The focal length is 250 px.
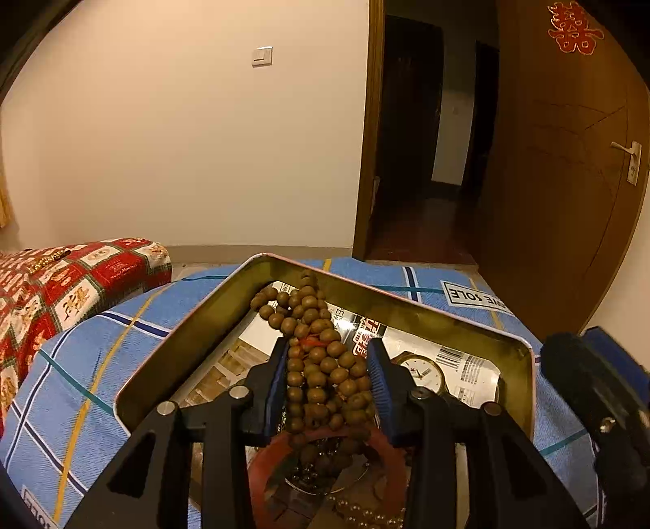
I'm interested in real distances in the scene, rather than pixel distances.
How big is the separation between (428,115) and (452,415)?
2.838 m

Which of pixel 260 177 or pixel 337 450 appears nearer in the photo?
pixel 337 450

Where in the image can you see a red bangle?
(260,476)

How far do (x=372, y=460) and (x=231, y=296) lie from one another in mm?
134

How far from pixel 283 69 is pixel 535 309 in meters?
1.464

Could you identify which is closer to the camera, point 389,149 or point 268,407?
point 268,407

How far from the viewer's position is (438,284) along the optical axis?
8.45 inches

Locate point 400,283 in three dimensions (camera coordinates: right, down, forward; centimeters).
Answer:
(6.5, 0.2, 21.5)

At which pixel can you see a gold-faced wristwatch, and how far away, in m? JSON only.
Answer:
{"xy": [423, 372], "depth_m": 0.138}

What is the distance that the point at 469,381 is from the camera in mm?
139

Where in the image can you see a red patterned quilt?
(61,293)

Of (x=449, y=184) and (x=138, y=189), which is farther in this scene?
(x=449, y=184)

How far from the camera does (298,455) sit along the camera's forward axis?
91 mm

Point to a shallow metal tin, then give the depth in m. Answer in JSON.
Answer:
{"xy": [195, 326], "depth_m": 0.136}

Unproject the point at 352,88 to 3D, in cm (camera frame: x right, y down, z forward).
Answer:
(10.3, -78.0, 79.8)

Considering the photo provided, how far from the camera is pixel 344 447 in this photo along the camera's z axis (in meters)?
0.092

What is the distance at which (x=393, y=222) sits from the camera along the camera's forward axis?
181.9cm

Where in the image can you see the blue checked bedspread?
[81, 366]

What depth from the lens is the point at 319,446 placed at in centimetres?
9.4

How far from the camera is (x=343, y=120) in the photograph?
34.91 inches

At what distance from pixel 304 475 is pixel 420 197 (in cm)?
270.1

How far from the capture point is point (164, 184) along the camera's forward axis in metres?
0.996
